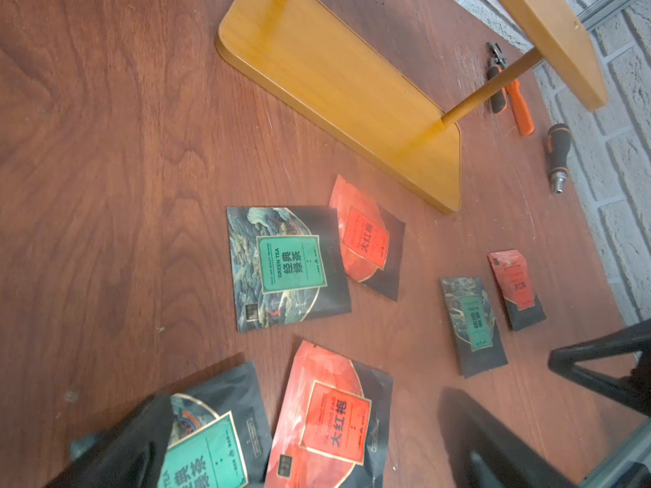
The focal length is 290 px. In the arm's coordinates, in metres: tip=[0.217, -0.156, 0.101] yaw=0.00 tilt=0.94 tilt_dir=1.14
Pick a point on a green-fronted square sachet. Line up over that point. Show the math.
Green-fronted square sachet: at (482, 354)
Where the gripper would land: (230, 379)
Gap right in the image: about 0.254 m
Gap up in the image: about 0.012 m
Image right, in the arm's axes = (cos(yaw), sin(yaw)) = (cos(0.00), sin(0.00)) = (1.000, 0.000)
Image up, in the arm's axes = (-sin(yaw), cos(yaw)) = (0.000, 1.000)
Move = gap right * image right + gap up * image up = 0.254 * (1.000, 0.000) + 0.012 * (0.000, 1.000) = (0.254, 0.012) m
Goal = tip + move = (0.217, -0.156) + (0.254, 0.012) = (0.471, -0.144) m
Distance to move = sqrt(0.254^2 + 0.012^2) = 0.254 m
Lined up to begin with (within 0.02 m)? 0.254 >= 0.02, so no
